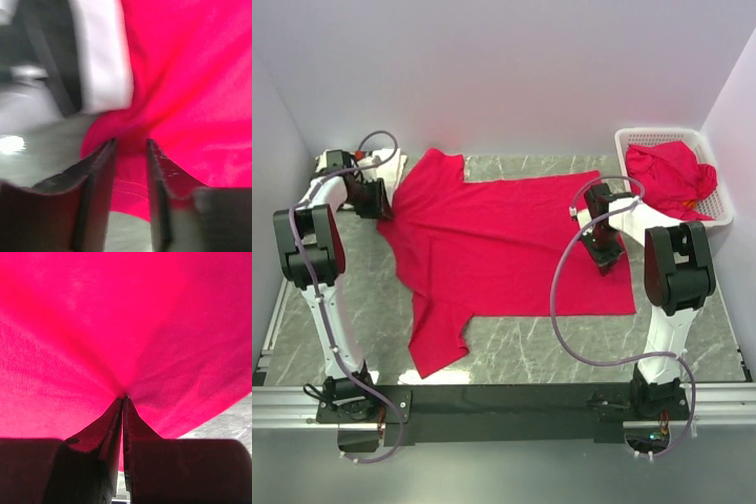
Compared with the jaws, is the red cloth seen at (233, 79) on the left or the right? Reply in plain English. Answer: Looks like right.
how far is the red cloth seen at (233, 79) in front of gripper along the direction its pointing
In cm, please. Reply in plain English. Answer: The red cloth seen at (233, 79) is 4 cm ahead.
